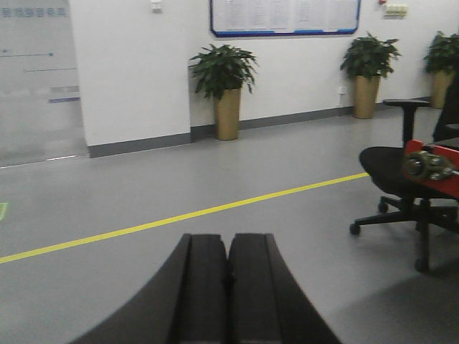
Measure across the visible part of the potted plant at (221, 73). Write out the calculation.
Real size ≈ 71.2 cm
Edge pixels: (215, 119), (226, 44)
Size in pixels = √((226 - 215)² + (119 - 44)²) = 76 px
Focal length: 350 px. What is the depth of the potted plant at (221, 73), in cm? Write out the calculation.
Distance from the camera = focal length × real size / size in pixels = 350 × 71.2 / 76 = 327.9 cm
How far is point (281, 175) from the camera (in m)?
2.64
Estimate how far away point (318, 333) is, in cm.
7.6
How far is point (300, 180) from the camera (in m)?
2.57
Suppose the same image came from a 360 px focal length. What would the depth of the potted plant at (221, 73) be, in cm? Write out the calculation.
Distance from the camera = focal length × real size / size in pixels = 360 × 71.2 / 76 = 337.3 cm
